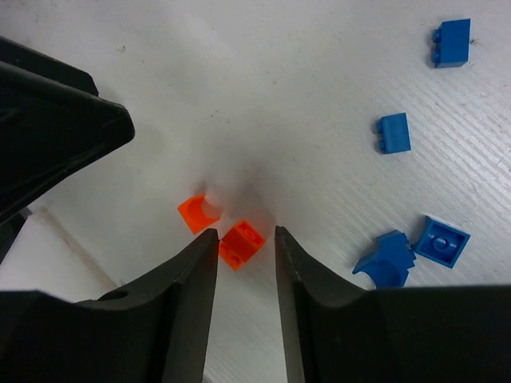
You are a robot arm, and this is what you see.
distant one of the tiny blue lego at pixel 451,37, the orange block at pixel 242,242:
the orange block
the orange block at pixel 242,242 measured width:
21 mm
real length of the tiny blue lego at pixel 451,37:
17 mm
